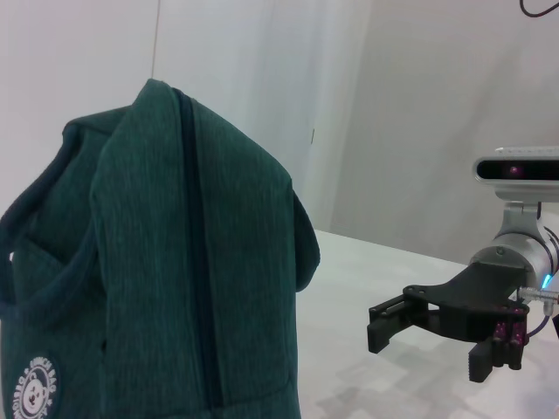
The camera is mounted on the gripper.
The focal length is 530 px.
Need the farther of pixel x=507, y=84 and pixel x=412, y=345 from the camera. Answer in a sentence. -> Pixel x=507, y=84, it's more distant.
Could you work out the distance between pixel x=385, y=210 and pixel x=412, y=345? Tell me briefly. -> Around 1172 mm.
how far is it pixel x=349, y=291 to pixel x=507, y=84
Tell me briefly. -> 1152 mm or so.
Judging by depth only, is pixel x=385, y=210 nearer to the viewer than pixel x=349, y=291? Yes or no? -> No.
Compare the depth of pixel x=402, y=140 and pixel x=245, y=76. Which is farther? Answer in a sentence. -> Pixel x=402, y=140 is farther.
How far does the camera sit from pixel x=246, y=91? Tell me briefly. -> Maybe 998 mm.
